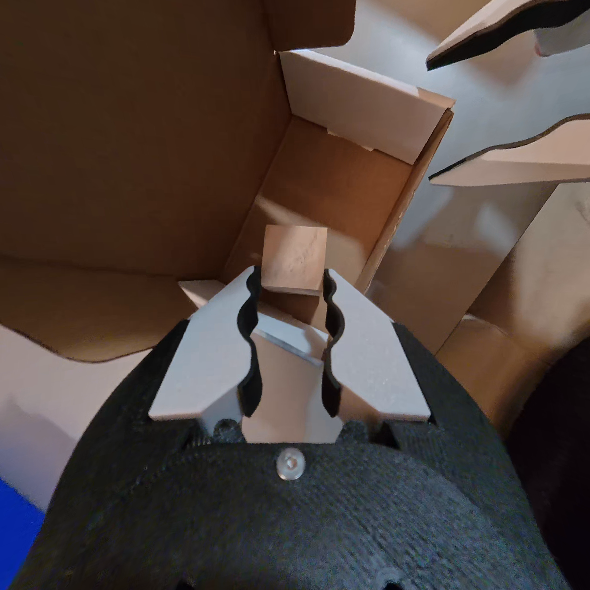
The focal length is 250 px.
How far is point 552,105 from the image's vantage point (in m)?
0.167

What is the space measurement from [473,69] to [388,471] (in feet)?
0.835

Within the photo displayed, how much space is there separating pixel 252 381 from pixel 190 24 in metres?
0.122

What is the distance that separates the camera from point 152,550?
0.130 ft

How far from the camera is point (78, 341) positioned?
69 mm

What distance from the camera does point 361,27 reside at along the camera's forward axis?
0.186m

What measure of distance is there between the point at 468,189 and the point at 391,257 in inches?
2.76

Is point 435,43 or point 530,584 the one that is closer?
point 530,584

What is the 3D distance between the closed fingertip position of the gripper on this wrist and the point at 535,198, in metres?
0.172

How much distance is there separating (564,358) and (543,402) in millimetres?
40

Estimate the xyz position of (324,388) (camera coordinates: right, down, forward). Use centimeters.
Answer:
(1.0, 3.0, 7.9)

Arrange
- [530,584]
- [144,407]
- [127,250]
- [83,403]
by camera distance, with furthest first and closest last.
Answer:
[83,403] > [127,250] > [144,407] > [530,584]

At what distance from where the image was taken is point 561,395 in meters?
0.193

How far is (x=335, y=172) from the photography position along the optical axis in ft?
0.615

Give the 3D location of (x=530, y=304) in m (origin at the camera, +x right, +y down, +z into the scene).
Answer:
(0.218, 0.009, 0.229)

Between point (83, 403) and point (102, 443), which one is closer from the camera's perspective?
point (102, 443)

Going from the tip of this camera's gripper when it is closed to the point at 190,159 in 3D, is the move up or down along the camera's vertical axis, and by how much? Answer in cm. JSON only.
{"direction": "up", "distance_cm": 4.8}

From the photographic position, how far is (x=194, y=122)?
10.7 cm

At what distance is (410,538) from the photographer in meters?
0.041

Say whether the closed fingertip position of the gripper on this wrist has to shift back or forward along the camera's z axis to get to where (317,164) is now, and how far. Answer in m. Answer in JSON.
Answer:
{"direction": "forward", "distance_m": 0.036}

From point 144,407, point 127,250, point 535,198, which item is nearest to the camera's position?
point 144,407

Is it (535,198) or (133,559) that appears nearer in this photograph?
(133,559)

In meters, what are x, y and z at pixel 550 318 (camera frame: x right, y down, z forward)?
(0.230, 0.021, 0.223)

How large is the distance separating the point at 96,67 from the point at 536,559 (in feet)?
0.479

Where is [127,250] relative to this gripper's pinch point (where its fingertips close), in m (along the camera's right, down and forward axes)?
(-0.071, -0.004, -0.048)

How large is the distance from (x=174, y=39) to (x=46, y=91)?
0.047 metres

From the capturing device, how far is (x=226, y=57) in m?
0.108
